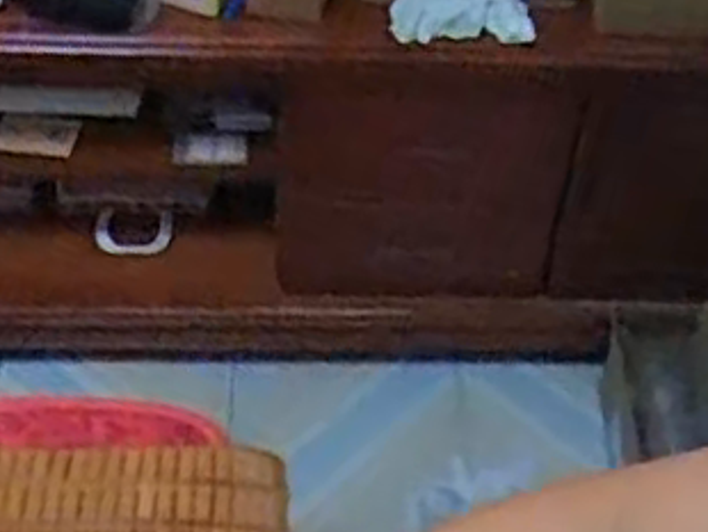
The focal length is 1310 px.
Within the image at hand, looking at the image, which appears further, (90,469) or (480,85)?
(480,85)

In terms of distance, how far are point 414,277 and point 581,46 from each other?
39.9cm

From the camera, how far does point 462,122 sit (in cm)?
149.9

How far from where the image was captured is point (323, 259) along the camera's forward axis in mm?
1697

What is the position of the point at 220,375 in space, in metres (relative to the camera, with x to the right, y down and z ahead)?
(-0.180, 0.147, 1.788)

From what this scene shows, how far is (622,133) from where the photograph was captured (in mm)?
1554

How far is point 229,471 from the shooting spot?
102.5 cm

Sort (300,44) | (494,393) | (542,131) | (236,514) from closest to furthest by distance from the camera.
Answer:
(236,514)
(300,44)
(542,131)
(494,393)

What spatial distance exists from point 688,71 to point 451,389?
586 mm

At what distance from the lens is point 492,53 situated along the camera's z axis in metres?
1.44

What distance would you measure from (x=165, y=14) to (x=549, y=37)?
441 mm

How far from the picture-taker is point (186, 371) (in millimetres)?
1773

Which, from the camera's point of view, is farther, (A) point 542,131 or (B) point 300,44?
(A) point 542,131

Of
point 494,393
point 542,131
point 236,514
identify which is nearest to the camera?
point 236,514

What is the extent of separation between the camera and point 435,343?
1798 mm

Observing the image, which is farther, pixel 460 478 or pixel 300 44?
pixel 460 478

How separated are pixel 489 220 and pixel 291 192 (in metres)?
0.25

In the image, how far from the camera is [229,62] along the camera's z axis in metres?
1.42

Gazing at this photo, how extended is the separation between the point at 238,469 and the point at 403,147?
1.968 ft

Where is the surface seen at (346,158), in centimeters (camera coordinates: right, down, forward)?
(-0.9, -12.8, 155.3)

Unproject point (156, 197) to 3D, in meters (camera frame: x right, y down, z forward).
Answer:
(-0.246, -0.086, 1.638)

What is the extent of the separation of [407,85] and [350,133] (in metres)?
0.11

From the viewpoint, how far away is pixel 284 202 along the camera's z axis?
1.64m
